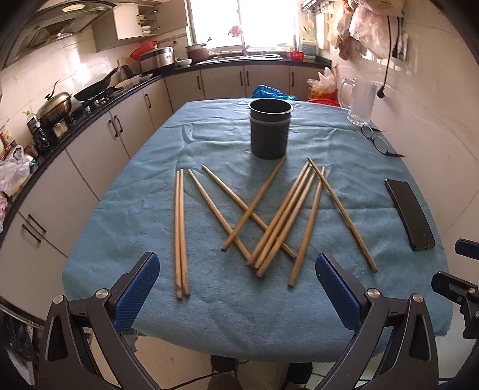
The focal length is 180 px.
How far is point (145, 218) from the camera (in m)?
0.274
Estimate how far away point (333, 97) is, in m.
1.054
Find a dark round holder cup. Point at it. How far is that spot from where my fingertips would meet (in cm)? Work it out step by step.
Where the fingertips would meet: pixel (237, 248), depth ~ 13.1 cm
Dark round holder cup: pixel (270, 132), depth ~ 30.5 cm
Ahead = object depth - fingertip depth = 30.5 - 13.1 = 17.4 cm
Right of the fingertips ~ 5.6 cm
Down from the fingertips ~ -15.4 cm
Distance = sqrt(ahead**2 + right**2 + down**2) = sqrt(17.4**2 + 5.6**2 + (-15.4)**2) = 23.9 cm
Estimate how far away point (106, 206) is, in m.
0.298
